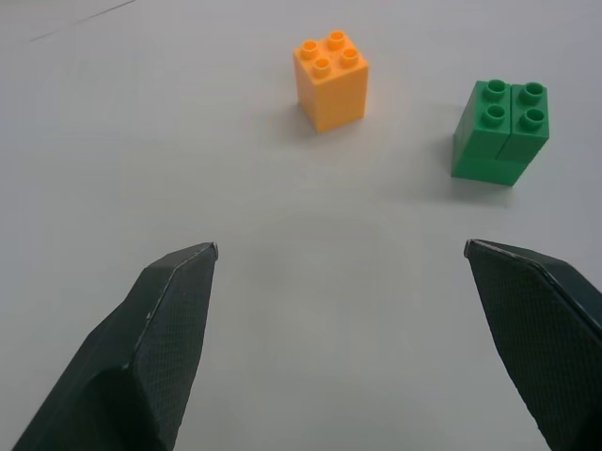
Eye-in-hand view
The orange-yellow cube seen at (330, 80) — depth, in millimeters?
178 millimeters
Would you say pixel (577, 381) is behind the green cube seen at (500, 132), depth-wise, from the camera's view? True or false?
false
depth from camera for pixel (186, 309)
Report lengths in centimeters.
7.7 centimeters
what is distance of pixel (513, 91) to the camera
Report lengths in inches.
6.4 inches
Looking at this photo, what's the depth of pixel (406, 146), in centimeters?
19.3 centimeters
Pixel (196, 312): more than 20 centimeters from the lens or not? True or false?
false
